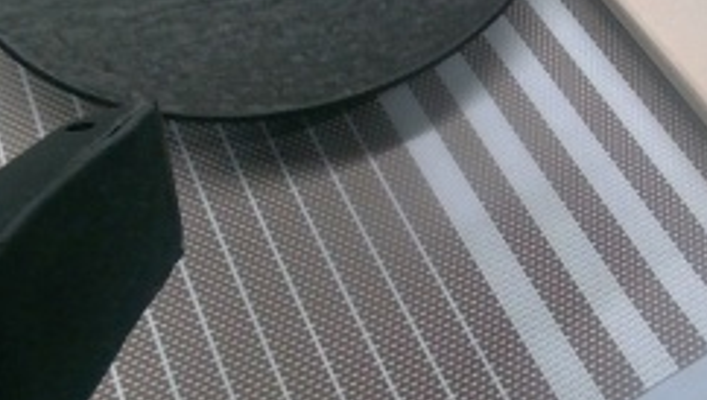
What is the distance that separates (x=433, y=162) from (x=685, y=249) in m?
0.081

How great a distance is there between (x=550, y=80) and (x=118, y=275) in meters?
0.167

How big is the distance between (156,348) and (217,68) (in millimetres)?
83

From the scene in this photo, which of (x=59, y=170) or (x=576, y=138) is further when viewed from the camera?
(x=576, y=138)

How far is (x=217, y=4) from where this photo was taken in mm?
219

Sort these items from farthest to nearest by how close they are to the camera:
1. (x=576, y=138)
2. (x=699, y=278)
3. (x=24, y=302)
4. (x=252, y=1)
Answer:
(x=252, y=1), (x=576, y=138), (x=699, y=278), (x=24, y=302)

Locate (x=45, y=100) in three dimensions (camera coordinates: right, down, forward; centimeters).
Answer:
(-9.8, -3.3, 22.2)

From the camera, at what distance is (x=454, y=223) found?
0.623ft

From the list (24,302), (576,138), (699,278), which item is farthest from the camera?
(576,138)

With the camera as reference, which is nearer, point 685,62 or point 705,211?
point 705,211

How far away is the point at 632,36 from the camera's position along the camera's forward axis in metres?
0.212

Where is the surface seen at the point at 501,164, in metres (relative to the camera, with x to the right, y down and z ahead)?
(0.047, -0.011, 0.196)

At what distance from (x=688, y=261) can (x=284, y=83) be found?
13.1 cm

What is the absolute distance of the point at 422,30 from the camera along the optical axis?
19.5 centimetres

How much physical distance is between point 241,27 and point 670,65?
14.1cm

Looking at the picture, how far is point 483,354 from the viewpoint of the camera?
17.3 centimetres

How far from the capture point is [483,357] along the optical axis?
172 mm

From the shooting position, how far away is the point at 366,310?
0.182 meters

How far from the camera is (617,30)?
0.214 metres

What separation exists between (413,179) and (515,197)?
3.2 cm

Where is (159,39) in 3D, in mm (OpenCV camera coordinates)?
(-60, -51, 211)

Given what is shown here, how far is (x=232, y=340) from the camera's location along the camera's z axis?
0.183m
